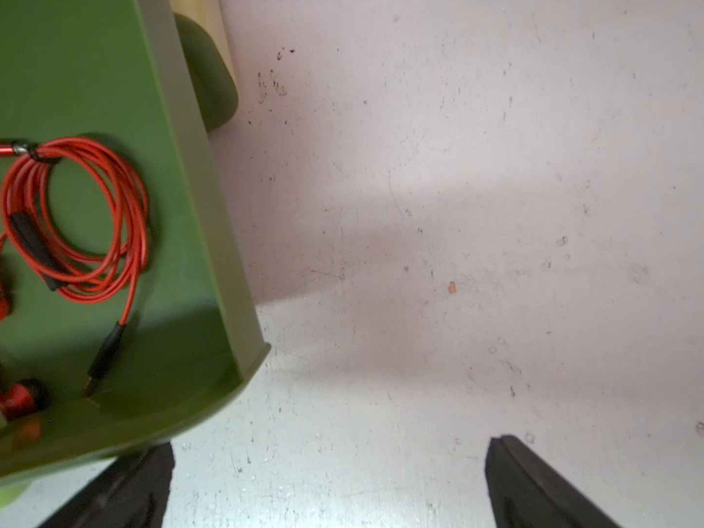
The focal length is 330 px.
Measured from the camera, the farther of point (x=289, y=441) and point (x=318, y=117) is point (x=318, y=117).
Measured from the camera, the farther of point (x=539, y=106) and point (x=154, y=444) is point (x=539, y=106).
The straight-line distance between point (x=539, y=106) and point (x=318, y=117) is 13.4 cm.
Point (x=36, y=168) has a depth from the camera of 13.4 cm.
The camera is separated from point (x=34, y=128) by 13.4 cm.
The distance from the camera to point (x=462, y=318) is 18.2 cm.
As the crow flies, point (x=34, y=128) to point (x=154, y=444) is 14.4 cm.
